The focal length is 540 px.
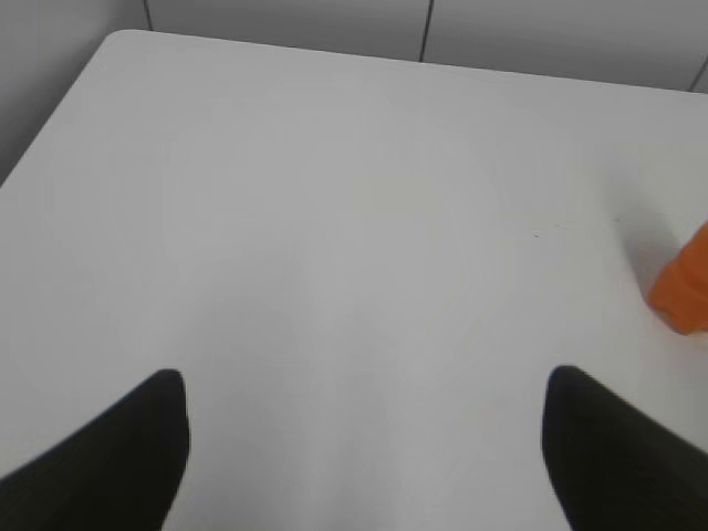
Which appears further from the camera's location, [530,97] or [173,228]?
[530,97]

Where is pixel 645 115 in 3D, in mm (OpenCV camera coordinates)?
(342, -155, 645)

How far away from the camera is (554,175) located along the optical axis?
0.555m

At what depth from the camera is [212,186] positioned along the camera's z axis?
0.499 metres

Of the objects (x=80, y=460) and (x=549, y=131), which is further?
(x=549, y=131)

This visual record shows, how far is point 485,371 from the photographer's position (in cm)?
39.4

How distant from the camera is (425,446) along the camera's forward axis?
1.155ft

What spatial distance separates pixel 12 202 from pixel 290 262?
24.2cm

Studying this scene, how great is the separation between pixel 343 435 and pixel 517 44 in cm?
62.2

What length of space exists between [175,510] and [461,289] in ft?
0.845

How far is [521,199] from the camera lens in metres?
0.526

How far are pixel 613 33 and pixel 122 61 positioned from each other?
63.0 cm

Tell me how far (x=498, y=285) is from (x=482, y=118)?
0.242m

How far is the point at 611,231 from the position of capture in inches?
19.90

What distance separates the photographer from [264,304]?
41.6 centimetres

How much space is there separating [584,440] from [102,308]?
378 mm

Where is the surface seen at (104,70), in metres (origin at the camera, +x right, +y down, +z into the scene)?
(-0.278, -0.198, 0.612)

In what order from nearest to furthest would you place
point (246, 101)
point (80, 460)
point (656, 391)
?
point (80, 460)
point (656, 391)
point (246, 101)

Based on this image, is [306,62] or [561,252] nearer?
[561,252]

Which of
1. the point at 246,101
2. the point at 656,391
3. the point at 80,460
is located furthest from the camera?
the point at 246,101

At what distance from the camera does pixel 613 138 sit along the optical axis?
0.608 m

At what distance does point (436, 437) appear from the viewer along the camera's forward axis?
357 millimetres

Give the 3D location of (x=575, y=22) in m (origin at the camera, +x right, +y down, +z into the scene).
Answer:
(0.297, -0.301, 0.735)
